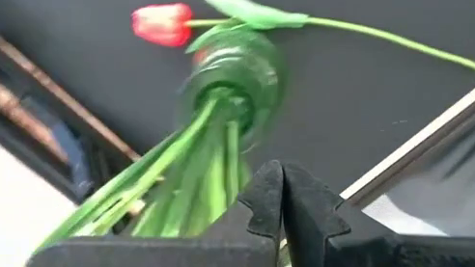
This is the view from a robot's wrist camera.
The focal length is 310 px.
What's the red tulip's width? (in meters)

0.042

